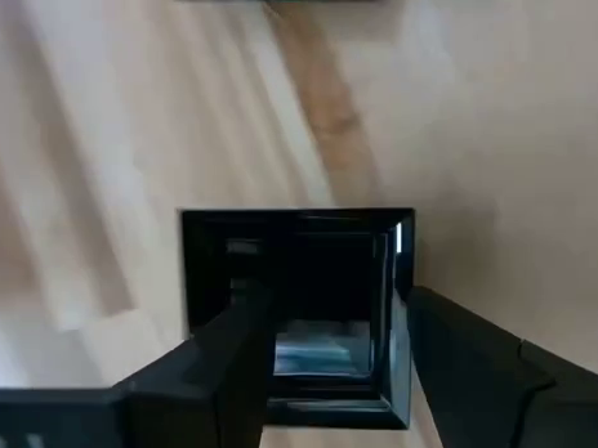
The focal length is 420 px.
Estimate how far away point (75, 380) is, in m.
0.18
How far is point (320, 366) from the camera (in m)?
0.12
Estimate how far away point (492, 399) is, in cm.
6.8
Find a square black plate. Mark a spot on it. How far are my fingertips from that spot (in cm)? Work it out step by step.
Where the fingertips would meet: pixel (349, 308), depth ≈ 11.0 cm
Square black plate: pixel (326, 258), depth ≈ 12.1 cm
Forward = object depth - fingertip depth = 12.1 - 11.0 = 1.1 cm
Right of the fingertips ≈ -0.6 cm
Down from the fingertips ≈ -1.2 cm
Distance = √(forward² + right² + down²) = √(1.1² + (-0.6)² + (-1.2)²) = 1.7 cm
